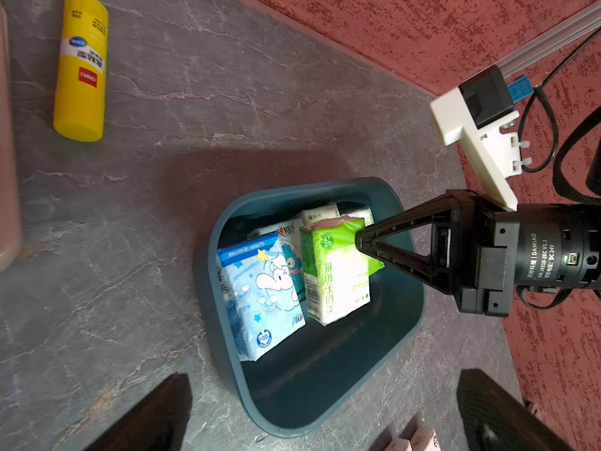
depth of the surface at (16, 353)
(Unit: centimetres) Roughly 17.3 cm.
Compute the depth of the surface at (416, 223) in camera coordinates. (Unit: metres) Roughly 0.207 m.
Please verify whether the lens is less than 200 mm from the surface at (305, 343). No.
